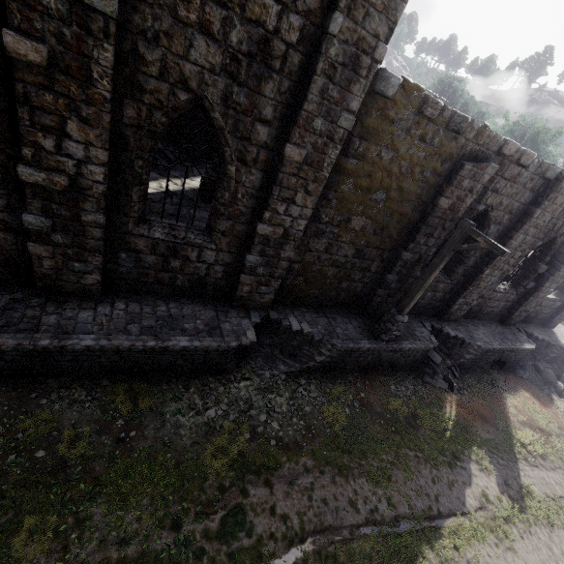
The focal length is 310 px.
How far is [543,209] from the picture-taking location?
11107mm

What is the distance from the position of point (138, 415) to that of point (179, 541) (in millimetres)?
2591

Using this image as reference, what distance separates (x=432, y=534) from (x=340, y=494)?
8.36ft

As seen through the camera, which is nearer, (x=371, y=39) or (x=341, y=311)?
(x=371, y=39)

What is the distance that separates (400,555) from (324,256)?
750 centimetres

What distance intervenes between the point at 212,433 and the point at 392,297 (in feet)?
26.2

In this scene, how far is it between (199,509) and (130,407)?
261 cm

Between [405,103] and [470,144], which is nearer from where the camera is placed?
[405,103]

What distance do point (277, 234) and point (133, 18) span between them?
484 cm

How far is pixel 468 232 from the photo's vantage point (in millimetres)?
8653

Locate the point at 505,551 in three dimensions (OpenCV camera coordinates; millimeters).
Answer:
(5804, 7011, 7655)

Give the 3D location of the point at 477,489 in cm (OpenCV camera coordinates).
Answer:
(587, 622, 894)

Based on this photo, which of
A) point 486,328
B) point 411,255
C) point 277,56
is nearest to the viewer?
point 277,56

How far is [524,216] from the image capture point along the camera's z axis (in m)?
11.4

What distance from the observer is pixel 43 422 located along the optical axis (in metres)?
6.10

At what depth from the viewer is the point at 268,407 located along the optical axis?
8385mm

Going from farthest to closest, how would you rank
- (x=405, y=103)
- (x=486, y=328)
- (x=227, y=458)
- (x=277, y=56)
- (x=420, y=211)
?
(x=486, y=328), (x=420, y=211), (x=405, y=103), (x=227, y=458), (x=277, y=56)

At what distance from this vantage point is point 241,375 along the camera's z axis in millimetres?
8970

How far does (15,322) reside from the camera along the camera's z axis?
6639 millimetres

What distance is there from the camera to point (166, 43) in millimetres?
5489

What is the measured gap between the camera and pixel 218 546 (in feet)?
18.4

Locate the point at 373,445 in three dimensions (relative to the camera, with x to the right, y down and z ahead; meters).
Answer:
(2.61, 4.63, 8.54)

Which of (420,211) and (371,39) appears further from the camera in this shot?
(420,211)
